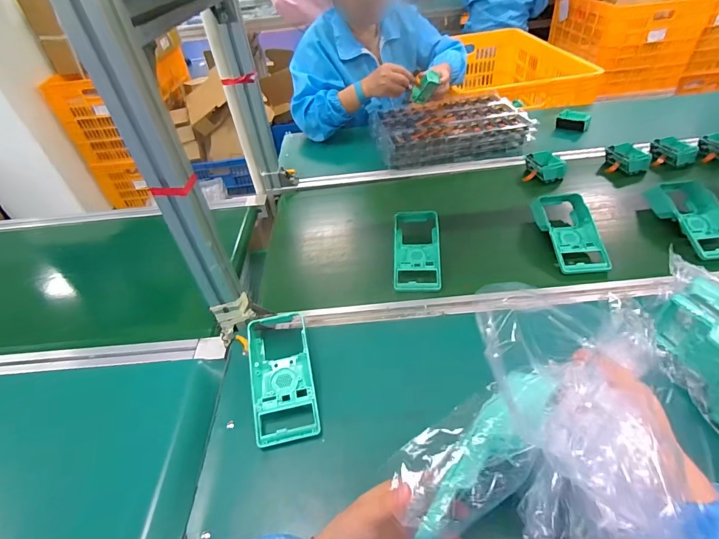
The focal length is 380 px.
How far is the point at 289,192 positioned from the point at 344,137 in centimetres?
31.2

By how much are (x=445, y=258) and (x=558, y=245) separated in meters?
0.195

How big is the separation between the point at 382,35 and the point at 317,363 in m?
1.060

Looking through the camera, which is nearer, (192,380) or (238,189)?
(192,380)

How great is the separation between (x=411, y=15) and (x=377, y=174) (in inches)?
24.57

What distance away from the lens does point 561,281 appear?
25.73 inches

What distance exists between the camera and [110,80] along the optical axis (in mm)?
367

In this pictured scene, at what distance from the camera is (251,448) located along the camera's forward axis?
47.0 centimetres

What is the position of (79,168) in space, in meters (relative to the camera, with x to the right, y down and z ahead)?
(-1.513, -0.546, 2.057)

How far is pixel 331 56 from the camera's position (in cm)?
111.1

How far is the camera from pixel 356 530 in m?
0.325

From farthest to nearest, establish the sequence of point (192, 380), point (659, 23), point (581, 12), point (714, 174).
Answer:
1. point (581, 12)
2. point (659, 23)
3. point (714, 174)
4. point (192, 380)

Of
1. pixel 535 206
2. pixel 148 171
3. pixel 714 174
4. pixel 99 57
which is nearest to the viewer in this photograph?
pixel 99 57

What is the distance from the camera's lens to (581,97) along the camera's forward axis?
1.211 m

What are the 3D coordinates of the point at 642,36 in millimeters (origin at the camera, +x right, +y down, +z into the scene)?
(1431, -1180, 1920)

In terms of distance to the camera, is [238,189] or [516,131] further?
[238,189]

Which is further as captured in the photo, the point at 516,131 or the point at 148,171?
the point at 516,131

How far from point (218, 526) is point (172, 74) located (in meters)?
2.386

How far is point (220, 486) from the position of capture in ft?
1.446

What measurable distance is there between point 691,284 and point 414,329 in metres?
0.364

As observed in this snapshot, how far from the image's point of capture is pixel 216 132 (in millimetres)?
1979

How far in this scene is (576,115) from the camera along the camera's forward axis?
3.387ft

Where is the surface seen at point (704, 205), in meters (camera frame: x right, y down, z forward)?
(0.645, -0.121, 0.710)
